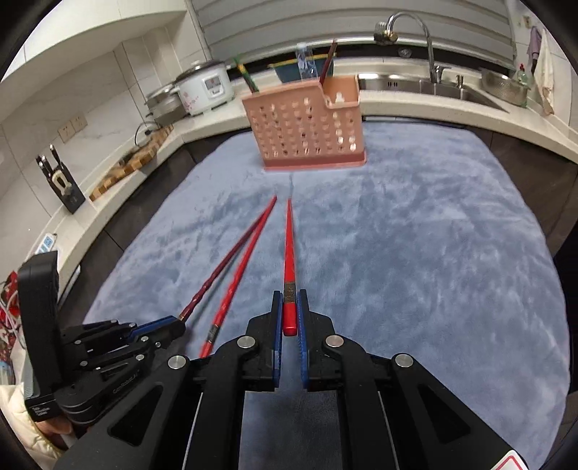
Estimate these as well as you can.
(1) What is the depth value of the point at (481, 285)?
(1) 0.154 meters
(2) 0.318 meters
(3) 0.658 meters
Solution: (1) 0.154 meters
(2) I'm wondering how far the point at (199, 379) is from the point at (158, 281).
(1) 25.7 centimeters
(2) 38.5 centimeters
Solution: (1) 25.7 centimeters
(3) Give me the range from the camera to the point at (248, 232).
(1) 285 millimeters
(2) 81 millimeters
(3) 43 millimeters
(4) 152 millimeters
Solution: (1) 285 millimeters
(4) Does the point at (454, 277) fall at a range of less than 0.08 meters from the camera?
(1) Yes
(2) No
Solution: (2) No
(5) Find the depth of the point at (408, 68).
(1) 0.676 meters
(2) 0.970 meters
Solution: (1) 0.676 meters
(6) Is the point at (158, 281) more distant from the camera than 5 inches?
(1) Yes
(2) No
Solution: (1) Yes
